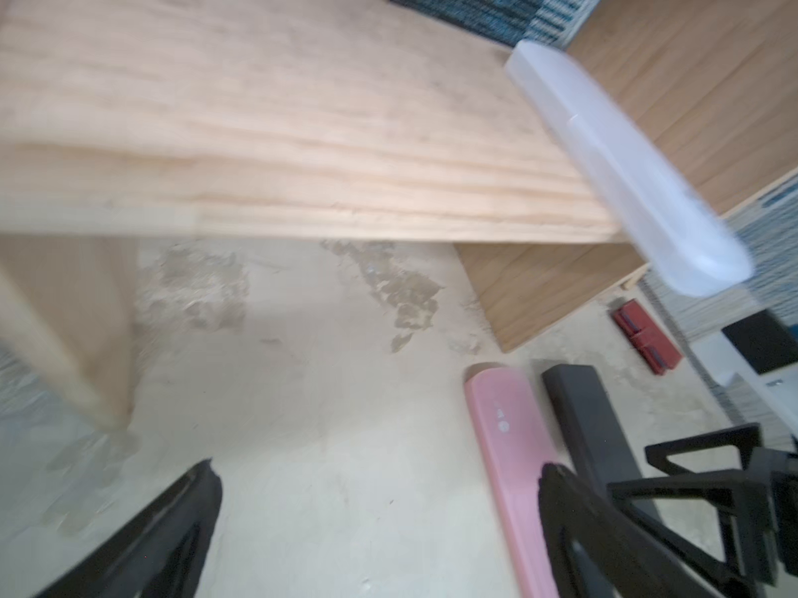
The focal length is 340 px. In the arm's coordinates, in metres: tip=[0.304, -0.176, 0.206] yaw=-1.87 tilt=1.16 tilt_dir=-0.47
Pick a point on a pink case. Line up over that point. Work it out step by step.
Pink case: at (515, 441)
Where the gripper would land: (283, 532)
Offset right in the picture ≈ 0.208 m
Offset up in the picture ≈ 0.072 m
Picture right, in the arm's axes = (cos(yaw), sin(yaw)) = (cos(-1.87), sin(-1.87)) = (-0.295, -0.956)
Picture up, in the arm's axes = (-sin(yaw), cos(yaw)) = (0.956, -0.295)
Move = offset right × picture right + offset up × picture up = 0.208 × (-0.295, -0.956) + 0.072 × (0.956, -0.295) = (0.007, -0.220) m
New position = tip + move = (0.304, -0.176) + (0.007, -0.220) = (0.311, -0.396) m
Distance to move = √(0.007² + (-0.220)²) = 0.220 m
Lined up before the move (within 0.02 m)? 0.220 ≥ 0.02, so no
